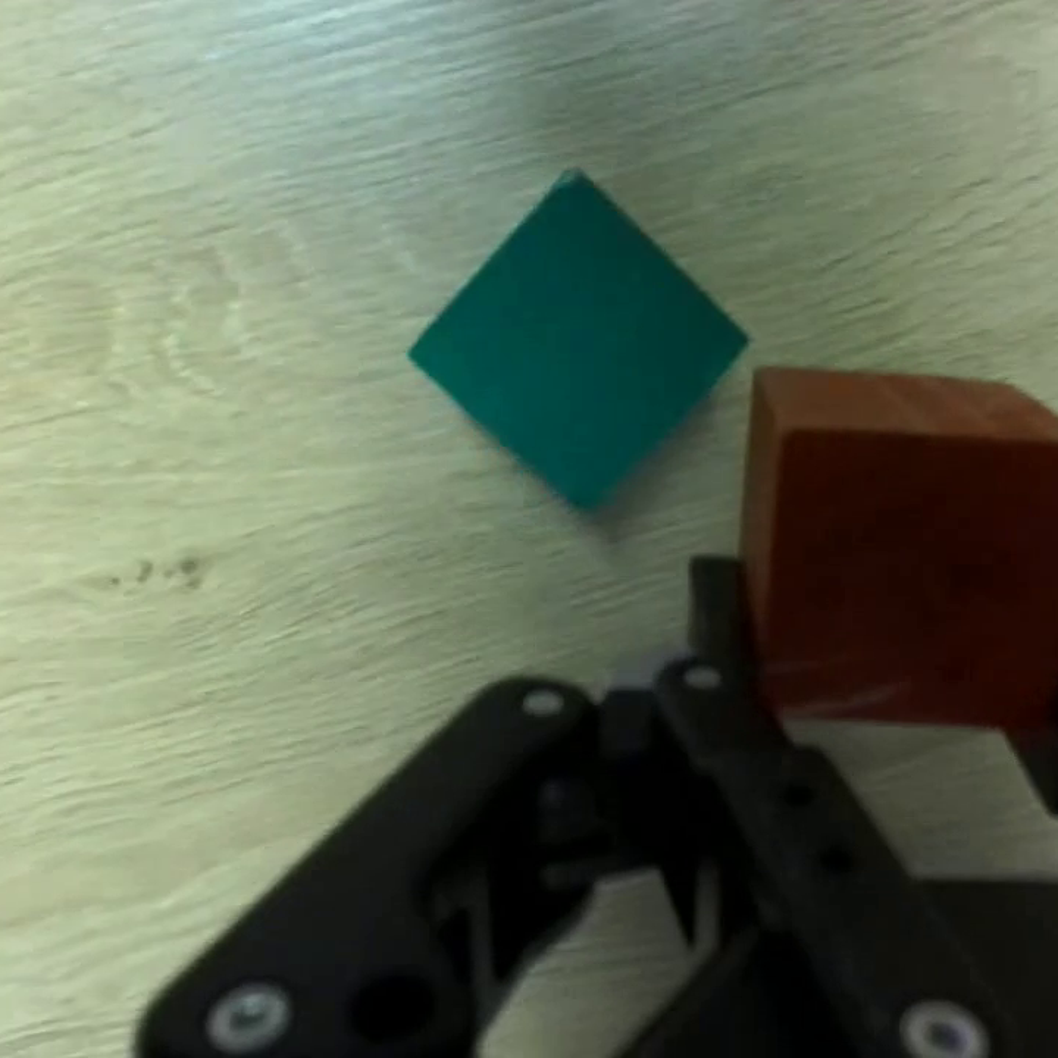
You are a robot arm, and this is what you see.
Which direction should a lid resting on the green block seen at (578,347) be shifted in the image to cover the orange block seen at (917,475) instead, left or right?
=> right
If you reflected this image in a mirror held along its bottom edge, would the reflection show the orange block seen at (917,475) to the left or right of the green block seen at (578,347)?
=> right
